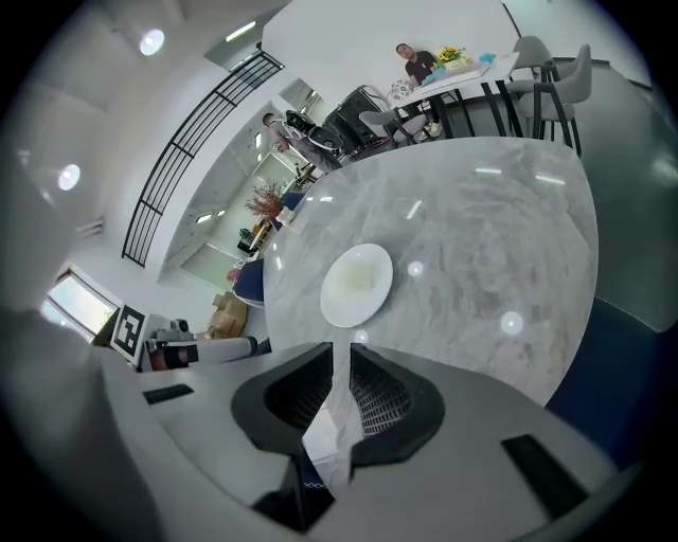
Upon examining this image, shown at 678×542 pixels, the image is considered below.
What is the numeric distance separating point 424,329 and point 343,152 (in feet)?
12.598

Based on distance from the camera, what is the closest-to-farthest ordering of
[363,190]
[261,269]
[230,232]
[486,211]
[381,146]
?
[486,211]
[363,190]
[261,269]
[381,146]
[230,232]

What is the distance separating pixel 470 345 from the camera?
12.1 centimetres

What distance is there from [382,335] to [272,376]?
16.5 cm

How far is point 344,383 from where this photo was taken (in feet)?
0.637

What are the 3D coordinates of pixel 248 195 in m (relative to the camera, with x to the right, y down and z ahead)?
(-3.491, -2.657, 5.351)

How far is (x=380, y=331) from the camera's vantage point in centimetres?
20.0

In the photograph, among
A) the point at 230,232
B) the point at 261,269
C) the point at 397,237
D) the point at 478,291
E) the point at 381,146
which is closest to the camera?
the point at 478,291

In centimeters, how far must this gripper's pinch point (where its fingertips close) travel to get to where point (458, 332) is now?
13.1

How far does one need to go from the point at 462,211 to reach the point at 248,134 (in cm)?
490.6

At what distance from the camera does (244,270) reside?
0.793m

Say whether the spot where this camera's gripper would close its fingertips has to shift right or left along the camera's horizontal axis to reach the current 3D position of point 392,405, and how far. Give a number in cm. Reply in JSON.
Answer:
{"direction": "right", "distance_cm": 3.1}

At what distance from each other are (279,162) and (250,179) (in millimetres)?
1285

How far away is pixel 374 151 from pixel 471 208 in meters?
3.063

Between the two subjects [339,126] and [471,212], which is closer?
[471,212]

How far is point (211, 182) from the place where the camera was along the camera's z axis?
10.117 feet

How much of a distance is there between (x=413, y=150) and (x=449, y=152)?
126 mm

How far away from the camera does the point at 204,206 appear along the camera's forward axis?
3.588 m

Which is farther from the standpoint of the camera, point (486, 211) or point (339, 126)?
point (339, 126)

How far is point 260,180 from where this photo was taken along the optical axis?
5355 mm

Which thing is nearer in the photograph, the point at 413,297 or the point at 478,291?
the point at 478,291

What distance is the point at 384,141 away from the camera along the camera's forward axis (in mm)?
2375

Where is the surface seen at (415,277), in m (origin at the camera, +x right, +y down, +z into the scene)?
(0.100, 0.017, 0.203)

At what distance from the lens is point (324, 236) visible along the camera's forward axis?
45.7 centimetres

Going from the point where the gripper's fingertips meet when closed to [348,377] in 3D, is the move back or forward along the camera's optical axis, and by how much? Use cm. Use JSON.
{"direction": "forward", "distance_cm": 9.0}

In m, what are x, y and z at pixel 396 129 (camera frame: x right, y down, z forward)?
(0.530, -1.277, 1.203)

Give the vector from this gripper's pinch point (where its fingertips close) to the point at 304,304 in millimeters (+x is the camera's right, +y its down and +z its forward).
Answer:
(-75, 37, 251)
